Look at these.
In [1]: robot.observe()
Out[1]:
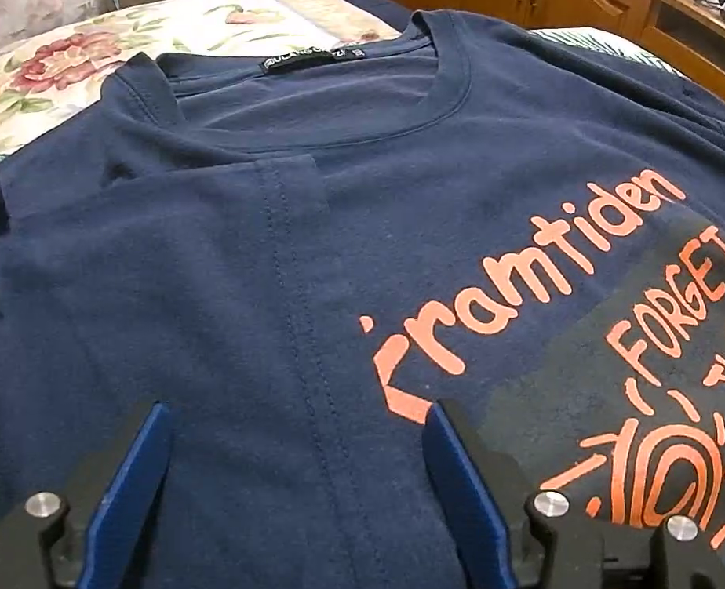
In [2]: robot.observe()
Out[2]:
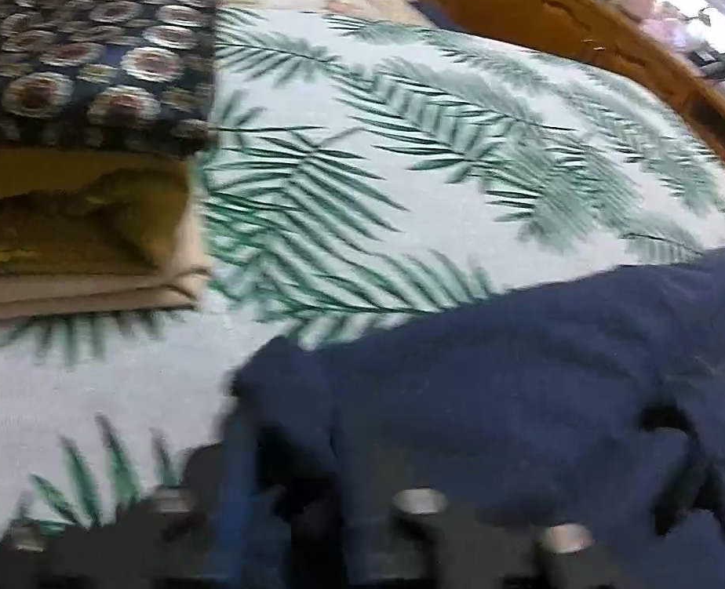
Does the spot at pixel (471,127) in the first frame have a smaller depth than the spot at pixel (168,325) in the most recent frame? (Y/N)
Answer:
N
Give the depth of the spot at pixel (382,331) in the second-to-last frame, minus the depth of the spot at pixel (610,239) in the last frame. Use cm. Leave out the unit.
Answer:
-10.6
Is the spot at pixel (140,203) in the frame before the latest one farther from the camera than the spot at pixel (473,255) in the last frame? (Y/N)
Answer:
N
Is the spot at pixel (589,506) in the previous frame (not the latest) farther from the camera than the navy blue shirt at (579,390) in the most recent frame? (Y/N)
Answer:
N
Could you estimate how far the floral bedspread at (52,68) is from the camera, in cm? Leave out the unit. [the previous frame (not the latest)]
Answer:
79.4
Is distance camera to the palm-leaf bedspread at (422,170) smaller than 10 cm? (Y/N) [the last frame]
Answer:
N
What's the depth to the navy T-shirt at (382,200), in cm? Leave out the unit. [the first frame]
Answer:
17.1
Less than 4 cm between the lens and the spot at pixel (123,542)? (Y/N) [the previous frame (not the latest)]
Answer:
N
